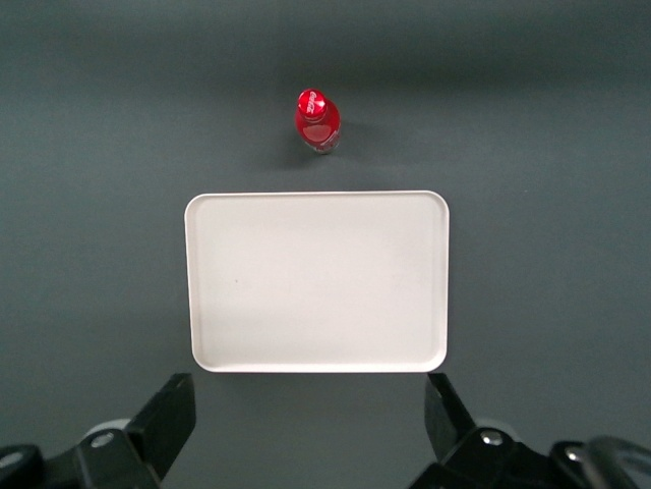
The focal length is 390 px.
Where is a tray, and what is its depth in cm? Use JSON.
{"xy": [308, 280], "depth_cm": 57.3}
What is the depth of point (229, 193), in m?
0.562
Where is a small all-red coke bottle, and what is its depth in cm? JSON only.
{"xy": [317, 119], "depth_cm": 41.5}
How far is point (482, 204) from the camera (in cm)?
55.8
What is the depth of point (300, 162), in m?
0.555
